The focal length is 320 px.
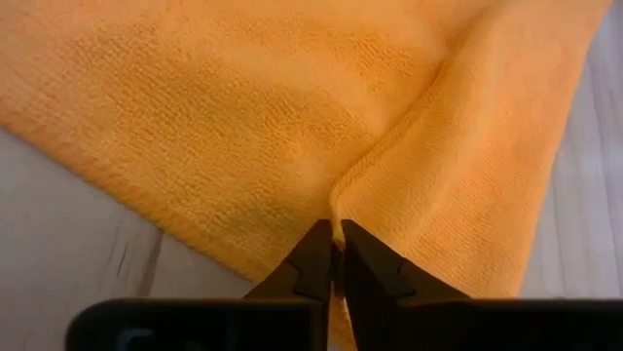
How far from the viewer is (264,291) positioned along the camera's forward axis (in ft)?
0.200

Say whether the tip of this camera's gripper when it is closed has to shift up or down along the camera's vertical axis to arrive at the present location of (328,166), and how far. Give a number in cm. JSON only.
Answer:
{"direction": "up", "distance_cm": 2.3}

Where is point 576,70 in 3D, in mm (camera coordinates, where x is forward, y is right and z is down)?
(210, 178, -71)

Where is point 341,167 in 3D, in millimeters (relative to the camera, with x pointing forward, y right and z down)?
(124, 12, -4)

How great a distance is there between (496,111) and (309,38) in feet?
0.359

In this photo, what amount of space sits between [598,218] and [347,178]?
0.183 metres

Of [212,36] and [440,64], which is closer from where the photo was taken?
[212,36]

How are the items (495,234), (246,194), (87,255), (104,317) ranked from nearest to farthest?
1. (104,317)
2. (87,255)
3. (246,194)
4. (495,234)

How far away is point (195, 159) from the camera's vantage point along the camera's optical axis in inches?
4.09

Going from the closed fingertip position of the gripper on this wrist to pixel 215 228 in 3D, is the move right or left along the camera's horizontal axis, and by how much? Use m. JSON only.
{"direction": "left", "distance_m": 0.040}

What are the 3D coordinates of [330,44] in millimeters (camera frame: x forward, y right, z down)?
(135, 9, -56)

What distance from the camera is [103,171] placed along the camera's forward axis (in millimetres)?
92

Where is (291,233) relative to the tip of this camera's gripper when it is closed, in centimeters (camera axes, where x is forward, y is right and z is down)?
(0.1, -1.7, 0.1)

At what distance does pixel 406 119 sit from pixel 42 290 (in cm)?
13.9

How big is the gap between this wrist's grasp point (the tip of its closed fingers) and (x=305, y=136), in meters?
0.037

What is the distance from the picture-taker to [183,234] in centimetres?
9.7

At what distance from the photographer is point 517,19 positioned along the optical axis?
0.624 ft

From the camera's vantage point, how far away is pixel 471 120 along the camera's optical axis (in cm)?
15.0

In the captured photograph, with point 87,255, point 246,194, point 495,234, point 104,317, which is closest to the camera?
point 104,317

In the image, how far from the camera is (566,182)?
0.621 ft

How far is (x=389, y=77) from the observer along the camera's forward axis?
0.475ft

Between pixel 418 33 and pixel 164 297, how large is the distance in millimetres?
157

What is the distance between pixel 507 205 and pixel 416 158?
0.062m

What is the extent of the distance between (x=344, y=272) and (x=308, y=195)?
0.032 m

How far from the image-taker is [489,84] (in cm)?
16.4

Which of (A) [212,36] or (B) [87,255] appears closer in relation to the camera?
(B) [87,255]

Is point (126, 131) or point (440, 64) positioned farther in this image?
point (440, 64)
